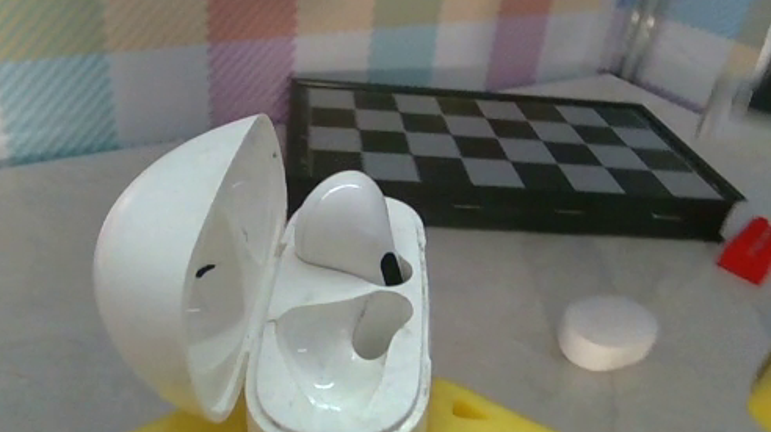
- If this photo were rotated 90 degrees counterclockwise, would the white earbud at 342,227 be below or above the rounded lid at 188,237?
[A] above [B] below
- A
- Is it wrong to say the rounded lid isn't to the right of the white earbud at 342,227?
[A] yes [B] no
- B
